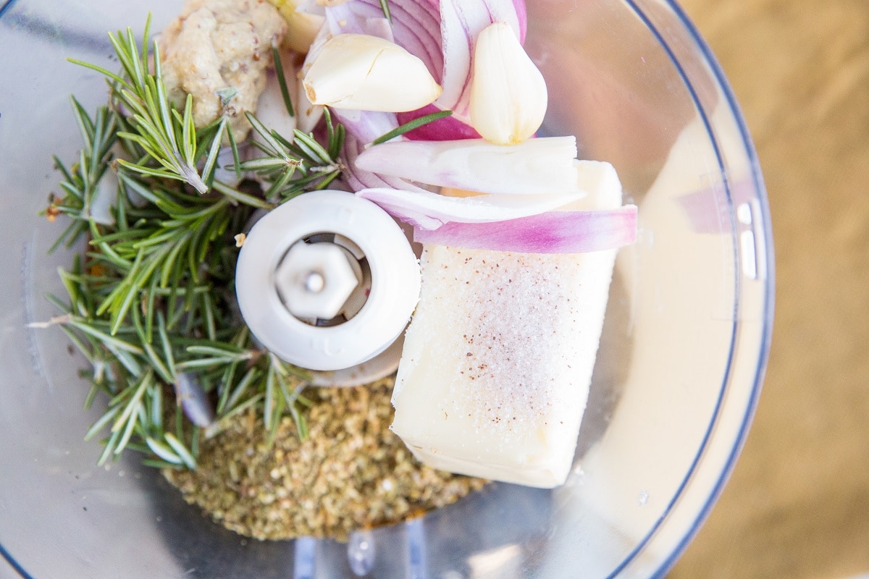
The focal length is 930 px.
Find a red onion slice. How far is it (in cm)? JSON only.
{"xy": [542, 233], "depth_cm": 22.2}
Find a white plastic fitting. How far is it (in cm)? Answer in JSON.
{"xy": [326, 281], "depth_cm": 20.2}
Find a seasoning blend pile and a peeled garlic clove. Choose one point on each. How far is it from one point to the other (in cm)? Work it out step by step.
Seasoning blend pile: pixel (316, 472), depth ≈ 25.5 cm
Peeled garlic clove: pixel (369, 75), depth ≈ 21.1 cm
Difference across the image ≈ 10.0 cm
Depth difference = 25.5 - 21.1 = 4.4 cm
Straight-line distance = sqrt(difference across the image^2 + depth difference^2) = sqrt(10.0^2 + 4.4^2) = 10.9 cm
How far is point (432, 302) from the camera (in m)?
0.227
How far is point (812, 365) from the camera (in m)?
0.298
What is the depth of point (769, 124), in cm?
29.8
